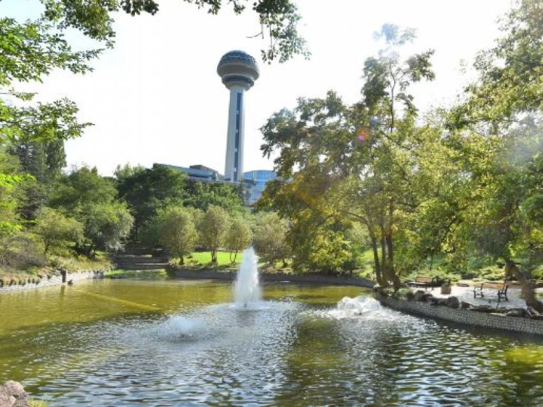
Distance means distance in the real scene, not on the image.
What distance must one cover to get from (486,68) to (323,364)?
34.6 ft

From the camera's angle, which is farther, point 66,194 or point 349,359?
point 66,194

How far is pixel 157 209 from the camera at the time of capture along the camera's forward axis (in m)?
72.2

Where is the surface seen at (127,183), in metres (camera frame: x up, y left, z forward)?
(3.45, 24.65, 81.69)

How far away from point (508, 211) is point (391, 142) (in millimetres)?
10027

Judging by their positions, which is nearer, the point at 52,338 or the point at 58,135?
the point at 58,135

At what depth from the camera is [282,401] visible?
10040 mm

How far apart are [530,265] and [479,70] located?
35.0 feet

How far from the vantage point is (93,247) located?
60.0 metres

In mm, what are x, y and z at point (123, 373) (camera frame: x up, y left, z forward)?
(-4432, 3831, 12321)

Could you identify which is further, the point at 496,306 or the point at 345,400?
the point at 496,306

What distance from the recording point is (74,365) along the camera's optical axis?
1329 cm

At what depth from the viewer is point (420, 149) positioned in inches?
966

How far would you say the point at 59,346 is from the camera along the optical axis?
15.7m

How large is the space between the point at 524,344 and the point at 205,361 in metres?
10.5

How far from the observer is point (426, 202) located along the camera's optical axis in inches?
812

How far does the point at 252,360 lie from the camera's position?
13573 mm

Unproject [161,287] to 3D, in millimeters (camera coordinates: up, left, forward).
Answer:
(-6735, 8712, 37557)

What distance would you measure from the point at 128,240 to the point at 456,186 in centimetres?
6802

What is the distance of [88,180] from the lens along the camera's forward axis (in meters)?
66.1

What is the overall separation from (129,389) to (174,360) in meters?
2.75

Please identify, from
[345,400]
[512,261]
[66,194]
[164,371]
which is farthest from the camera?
[66,194]

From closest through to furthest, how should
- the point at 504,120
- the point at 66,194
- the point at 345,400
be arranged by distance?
the point at 345,400, the point at 504,120, the point at 66,194
